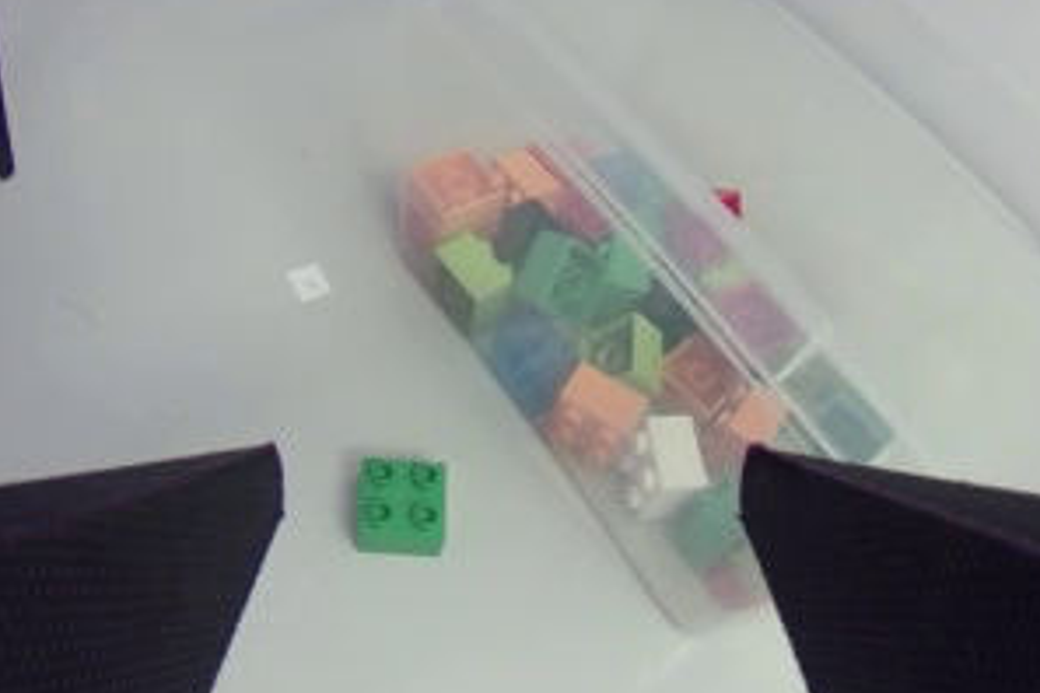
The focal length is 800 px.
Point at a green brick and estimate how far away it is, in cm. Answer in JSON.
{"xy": [404, 505], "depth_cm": 27.5}
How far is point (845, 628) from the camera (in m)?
0.08
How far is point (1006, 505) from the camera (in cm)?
6.4
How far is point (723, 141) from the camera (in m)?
0.37
